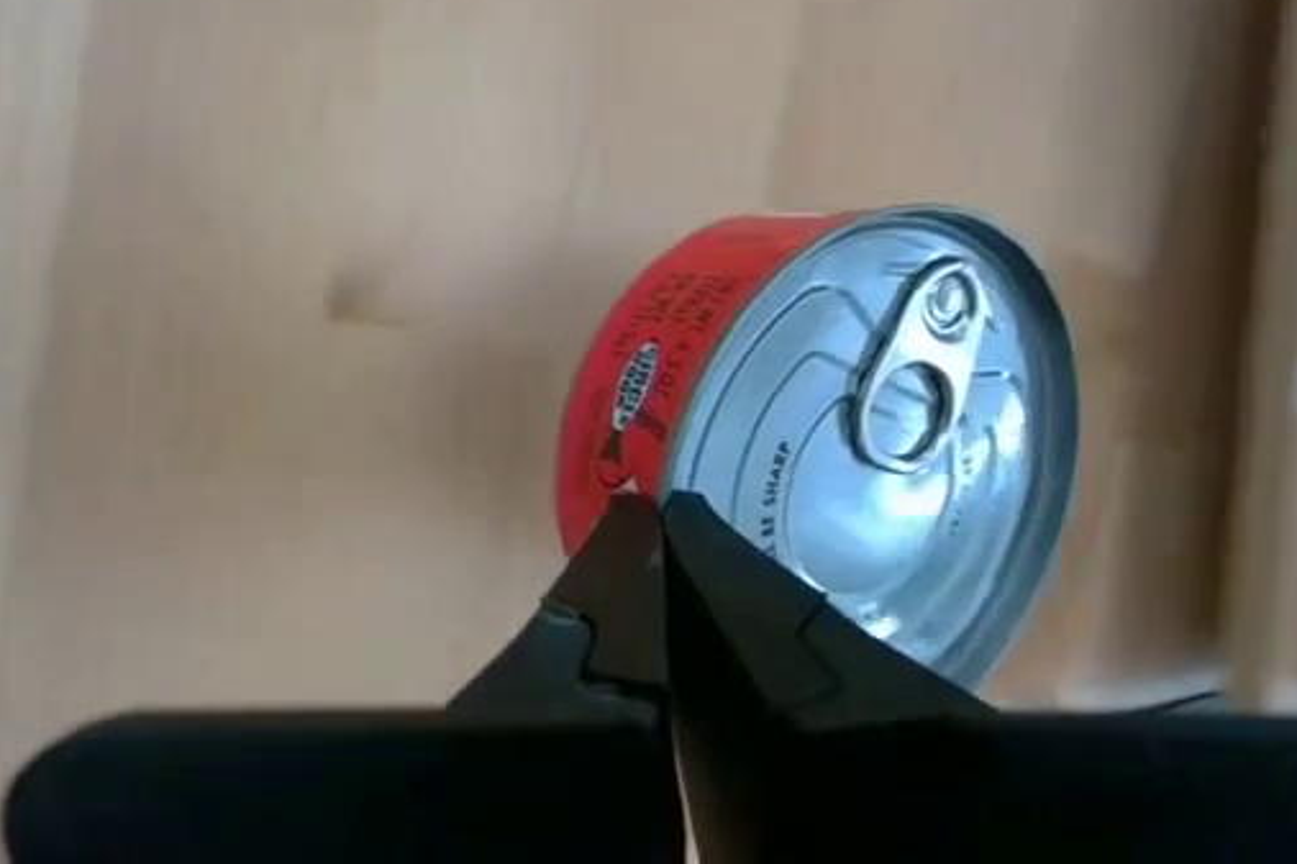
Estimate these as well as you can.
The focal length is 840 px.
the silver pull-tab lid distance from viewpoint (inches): 4.8
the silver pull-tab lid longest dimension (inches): 1.2
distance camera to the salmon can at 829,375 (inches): 4.6
